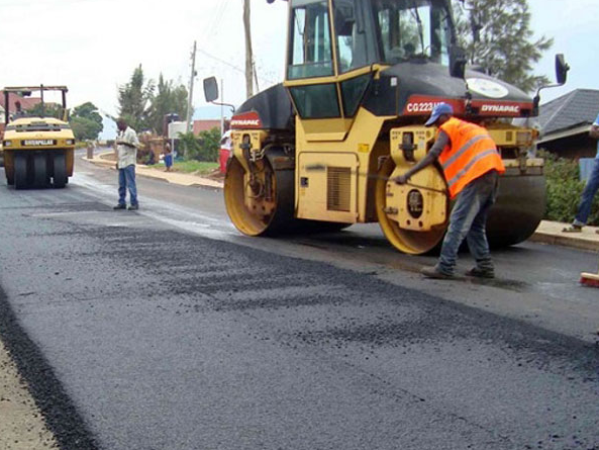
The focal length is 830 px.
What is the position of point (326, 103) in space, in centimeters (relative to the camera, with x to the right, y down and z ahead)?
(29, -131, 899)

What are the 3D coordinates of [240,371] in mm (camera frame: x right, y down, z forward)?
(-317, 793, 4474)

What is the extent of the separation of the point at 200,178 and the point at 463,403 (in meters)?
21.1

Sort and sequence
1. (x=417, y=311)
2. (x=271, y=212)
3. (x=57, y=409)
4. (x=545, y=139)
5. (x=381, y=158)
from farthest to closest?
(x=545, y=139), (x=271, y=212), (x=381, y=158), (x=417, y=311), (x=57, y=409)

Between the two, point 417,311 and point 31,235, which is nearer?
point 417,311

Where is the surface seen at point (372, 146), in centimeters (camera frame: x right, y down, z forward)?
(74, -81, 854)

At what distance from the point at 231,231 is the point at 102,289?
4.43m

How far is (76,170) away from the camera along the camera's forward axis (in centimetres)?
3102

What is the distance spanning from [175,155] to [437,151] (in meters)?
36.8

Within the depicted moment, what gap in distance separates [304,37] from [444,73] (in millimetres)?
1738

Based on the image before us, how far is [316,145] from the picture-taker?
9.26 metres

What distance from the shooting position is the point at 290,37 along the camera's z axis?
9.46 meters

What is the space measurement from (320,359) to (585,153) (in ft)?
59.2

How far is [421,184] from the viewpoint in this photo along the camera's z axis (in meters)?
7.91

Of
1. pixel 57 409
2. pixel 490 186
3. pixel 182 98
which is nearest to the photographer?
pixel 57 409

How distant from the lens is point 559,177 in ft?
41.5

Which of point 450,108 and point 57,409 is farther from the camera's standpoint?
point 450,108

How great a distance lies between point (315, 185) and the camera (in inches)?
365

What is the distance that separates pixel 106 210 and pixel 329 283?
24.9 feet

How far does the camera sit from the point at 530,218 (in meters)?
8.47

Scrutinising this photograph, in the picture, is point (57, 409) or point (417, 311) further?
point (417, 311)

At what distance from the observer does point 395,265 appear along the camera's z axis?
776 centimetres

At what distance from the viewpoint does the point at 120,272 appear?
292 inches
